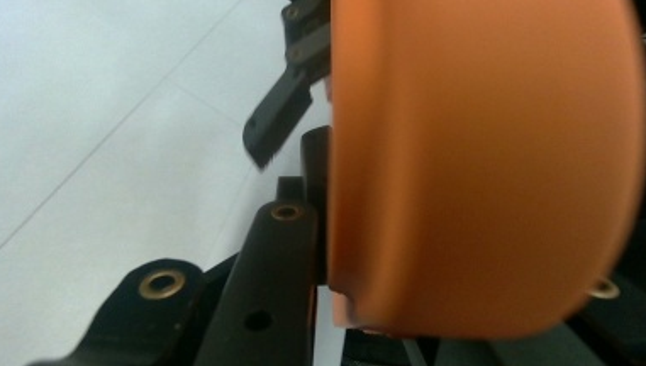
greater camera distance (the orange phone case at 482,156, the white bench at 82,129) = The white bench.
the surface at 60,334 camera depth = 7in.
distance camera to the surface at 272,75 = 14in.
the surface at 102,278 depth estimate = 7in.
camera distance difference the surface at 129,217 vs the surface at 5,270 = 2in.
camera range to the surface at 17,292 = 7in.
